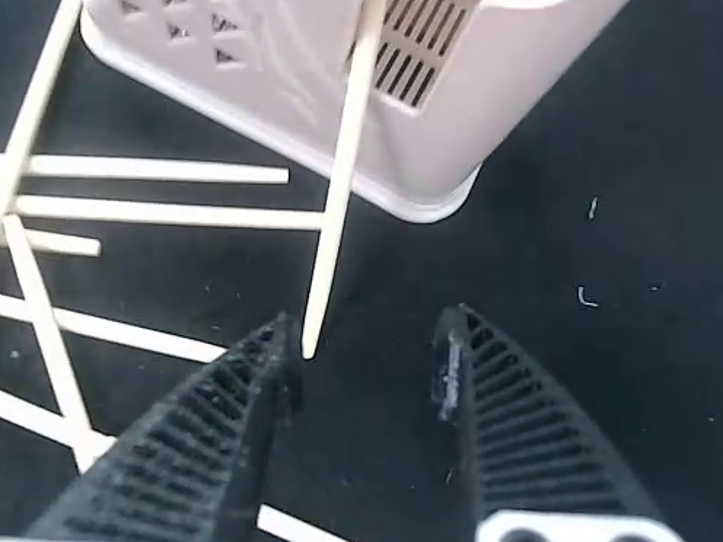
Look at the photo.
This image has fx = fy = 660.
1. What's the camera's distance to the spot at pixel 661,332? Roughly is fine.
23 centimetres
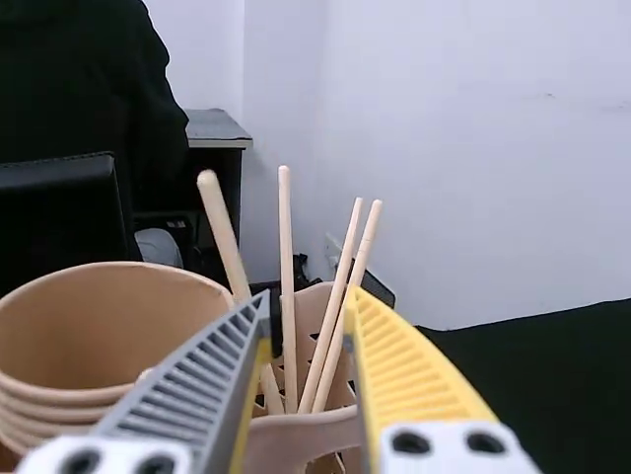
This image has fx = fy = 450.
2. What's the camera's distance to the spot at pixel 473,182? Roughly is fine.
82 centimetres
